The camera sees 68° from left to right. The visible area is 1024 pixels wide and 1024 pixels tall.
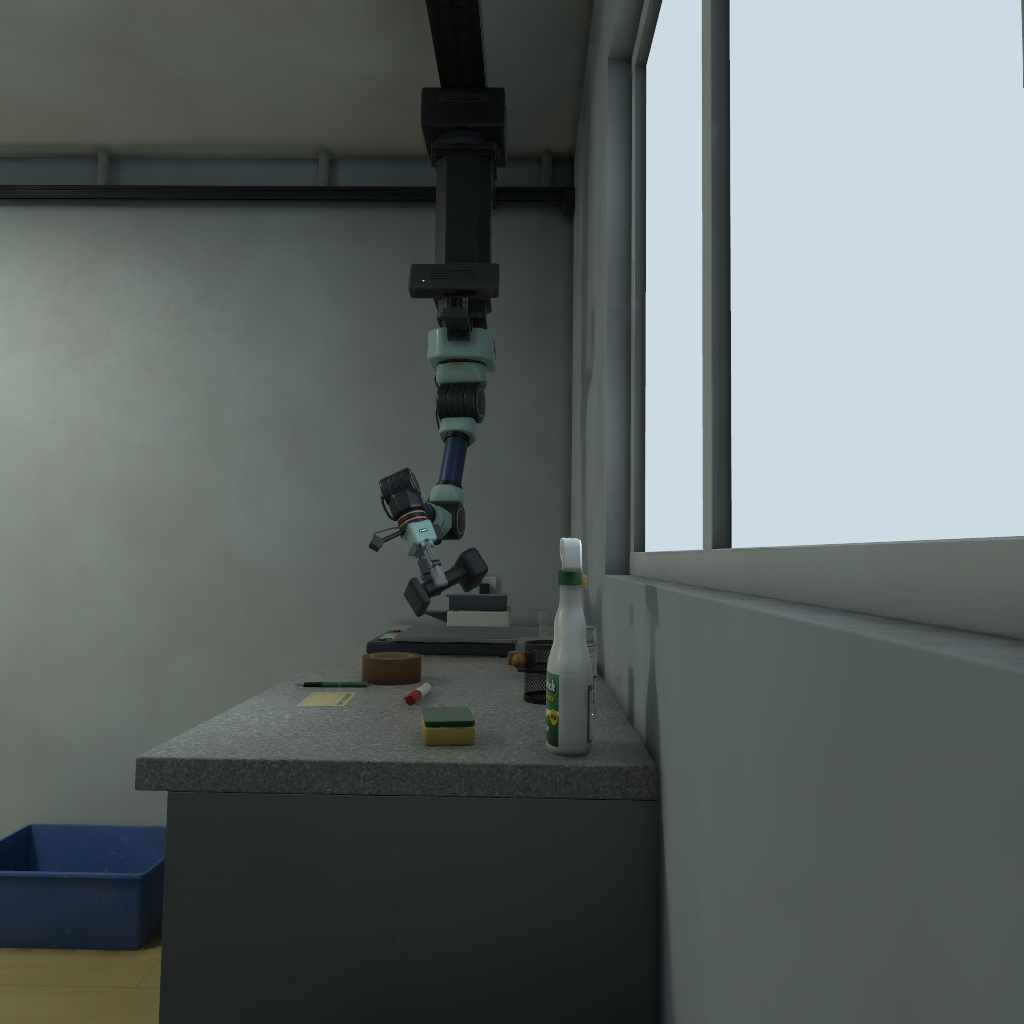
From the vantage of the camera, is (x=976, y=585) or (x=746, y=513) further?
(x=746, y=513)

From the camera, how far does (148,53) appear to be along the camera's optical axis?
2216 mm

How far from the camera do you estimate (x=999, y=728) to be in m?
0.257

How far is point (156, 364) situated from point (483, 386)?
1.382 metres

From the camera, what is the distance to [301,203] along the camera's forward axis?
278.0 centimetres

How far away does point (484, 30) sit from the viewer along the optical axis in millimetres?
2101

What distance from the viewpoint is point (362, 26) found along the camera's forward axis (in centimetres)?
209.1

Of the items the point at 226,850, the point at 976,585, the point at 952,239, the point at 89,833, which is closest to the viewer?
the point at 976,585

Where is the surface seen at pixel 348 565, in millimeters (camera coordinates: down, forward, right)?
(189, 2699, -579)

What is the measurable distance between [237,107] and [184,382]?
0.935 metres

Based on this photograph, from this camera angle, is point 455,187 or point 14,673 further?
point 14,673

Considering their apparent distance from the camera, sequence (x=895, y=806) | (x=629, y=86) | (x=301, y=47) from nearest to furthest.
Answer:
(x=895, y=806) → (x=629, y=86) → (x=301, y=47)

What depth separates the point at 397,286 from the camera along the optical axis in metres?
2.755

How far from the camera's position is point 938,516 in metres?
0.433

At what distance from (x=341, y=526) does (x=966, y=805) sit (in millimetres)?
2551

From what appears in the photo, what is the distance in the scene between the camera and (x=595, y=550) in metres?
1.748

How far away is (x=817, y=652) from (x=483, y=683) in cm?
109.8

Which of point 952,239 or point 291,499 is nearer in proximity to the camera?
point 952,239

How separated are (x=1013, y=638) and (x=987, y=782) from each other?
9.2 centimetres

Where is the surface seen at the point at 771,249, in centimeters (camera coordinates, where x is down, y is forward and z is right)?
(-25.4, 73.8, 25.1)

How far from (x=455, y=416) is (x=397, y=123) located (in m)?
1.187

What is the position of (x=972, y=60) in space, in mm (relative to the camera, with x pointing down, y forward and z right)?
(-240, 405, 245)

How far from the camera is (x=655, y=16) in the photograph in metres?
1.411
